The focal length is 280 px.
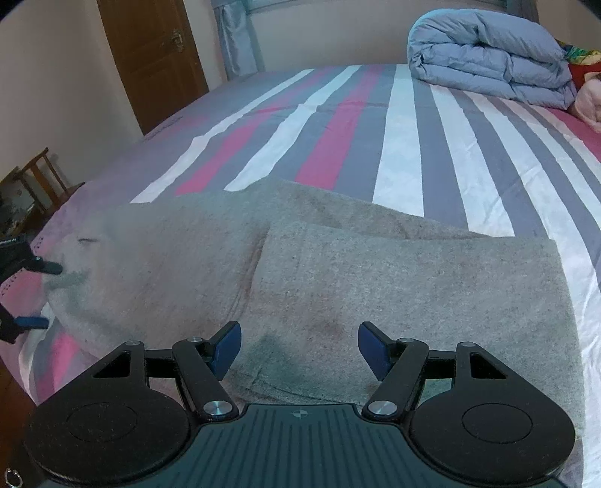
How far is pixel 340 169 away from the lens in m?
0.338

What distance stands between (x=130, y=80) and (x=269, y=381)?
258.1 centimetres

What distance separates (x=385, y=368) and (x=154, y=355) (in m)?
0.084

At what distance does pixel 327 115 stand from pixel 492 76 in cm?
56.5

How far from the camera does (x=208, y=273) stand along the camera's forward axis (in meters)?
0.241

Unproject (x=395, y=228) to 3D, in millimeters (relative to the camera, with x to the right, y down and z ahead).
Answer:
(87, -31, 246)

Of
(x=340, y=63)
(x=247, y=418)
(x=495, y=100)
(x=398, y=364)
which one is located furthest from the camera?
(x=340, y=63)

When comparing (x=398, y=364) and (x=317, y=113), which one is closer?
(x=398, y=364)

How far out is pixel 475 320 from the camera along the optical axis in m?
0.169

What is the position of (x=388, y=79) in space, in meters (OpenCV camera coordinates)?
(0.266, -0.560, 0.689)

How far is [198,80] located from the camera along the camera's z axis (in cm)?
157.1

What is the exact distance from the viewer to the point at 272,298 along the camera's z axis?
0.212 metres

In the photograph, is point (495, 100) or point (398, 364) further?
point (495, 100)

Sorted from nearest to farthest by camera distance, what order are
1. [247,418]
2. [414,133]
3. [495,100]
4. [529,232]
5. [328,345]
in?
[247,418], [328,345], [529,232], [414,133], [495,100]

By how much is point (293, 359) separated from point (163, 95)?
231.2 cm

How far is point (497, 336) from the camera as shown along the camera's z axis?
155 mm

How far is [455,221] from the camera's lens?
243 millimetres

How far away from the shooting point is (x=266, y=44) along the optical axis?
1.335 meters

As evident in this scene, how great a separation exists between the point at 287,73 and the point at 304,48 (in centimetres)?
55.3

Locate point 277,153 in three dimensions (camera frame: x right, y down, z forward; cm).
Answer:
(-3.7, -16.6, 40.4)

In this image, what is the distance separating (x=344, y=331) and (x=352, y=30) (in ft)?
5.588

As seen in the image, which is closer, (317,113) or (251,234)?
(251,234)

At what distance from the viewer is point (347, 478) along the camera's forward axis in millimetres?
38
